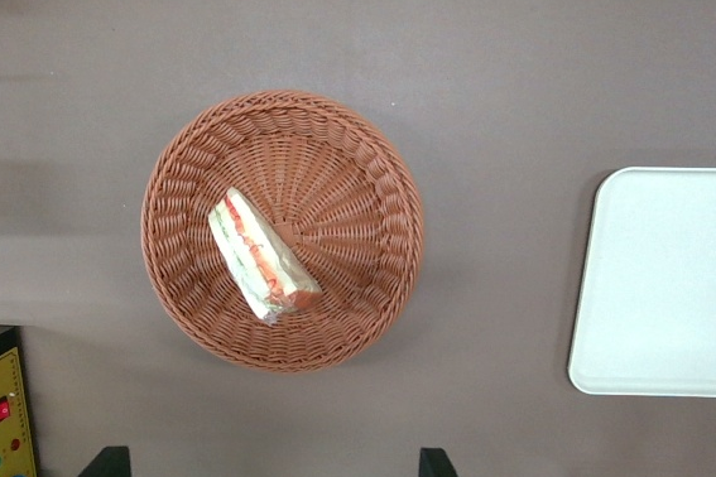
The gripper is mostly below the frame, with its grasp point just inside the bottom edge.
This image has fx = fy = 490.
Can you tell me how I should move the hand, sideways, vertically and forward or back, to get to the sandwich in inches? 1 inch left, 2 inches up and 12 inches forward
